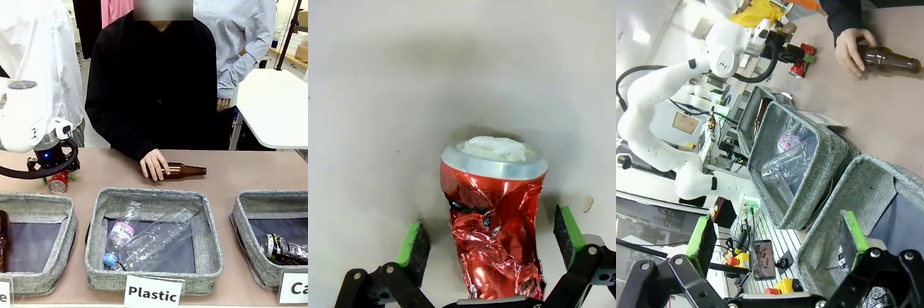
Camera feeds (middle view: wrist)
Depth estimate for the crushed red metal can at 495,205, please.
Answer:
10.1cm
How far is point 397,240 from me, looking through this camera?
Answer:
15.2cm
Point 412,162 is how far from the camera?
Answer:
13.8cm
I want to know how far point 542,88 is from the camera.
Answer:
12.6cm
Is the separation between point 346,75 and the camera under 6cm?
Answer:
no
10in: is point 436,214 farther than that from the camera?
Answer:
no
